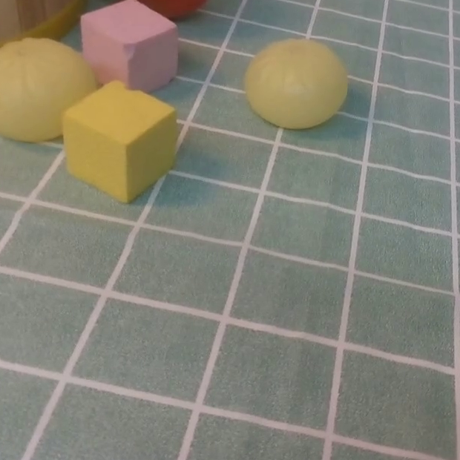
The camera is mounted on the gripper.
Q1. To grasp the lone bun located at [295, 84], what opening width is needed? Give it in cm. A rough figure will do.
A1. 6 centimetres

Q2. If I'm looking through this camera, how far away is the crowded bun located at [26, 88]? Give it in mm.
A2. 311 millimetres

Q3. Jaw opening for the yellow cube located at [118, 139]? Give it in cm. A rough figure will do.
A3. 6 centimetres

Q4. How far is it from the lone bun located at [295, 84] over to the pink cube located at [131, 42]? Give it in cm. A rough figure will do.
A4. 9 centimetres

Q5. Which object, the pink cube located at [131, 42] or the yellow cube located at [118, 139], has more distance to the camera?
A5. The pink cube

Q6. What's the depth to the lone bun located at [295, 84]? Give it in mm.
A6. 345 millimetres

